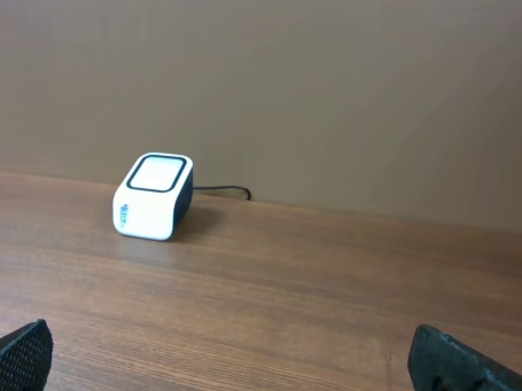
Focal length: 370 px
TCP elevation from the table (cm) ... 18.9
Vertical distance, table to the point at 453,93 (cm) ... 19.5
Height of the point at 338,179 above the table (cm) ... 5.3
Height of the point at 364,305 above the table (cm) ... 0.0
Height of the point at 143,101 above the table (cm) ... 15.5
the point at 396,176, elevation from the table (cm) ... 6.7
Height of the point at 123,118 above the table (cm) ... 12.3
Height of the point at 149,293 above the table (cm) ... 0.0
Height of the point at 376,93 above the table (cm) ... 18.9
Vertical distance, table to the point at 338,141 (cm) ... 11.4
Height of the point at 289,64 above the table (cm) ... 22.2
